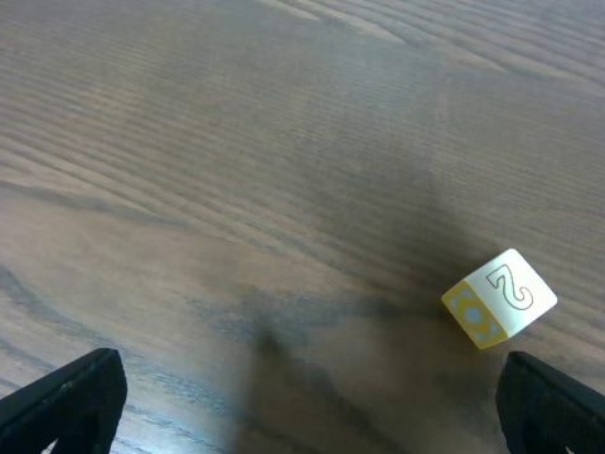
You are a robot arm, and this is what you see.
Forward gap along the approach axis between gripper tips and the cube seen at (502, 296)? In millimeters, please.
~70 millimeters.
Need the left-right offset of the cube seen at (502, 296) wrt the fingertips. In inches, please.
3 inches right.
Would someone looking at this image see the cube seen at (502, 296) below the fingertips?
No.
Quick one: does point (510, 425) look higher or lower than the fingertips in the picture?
Lower.
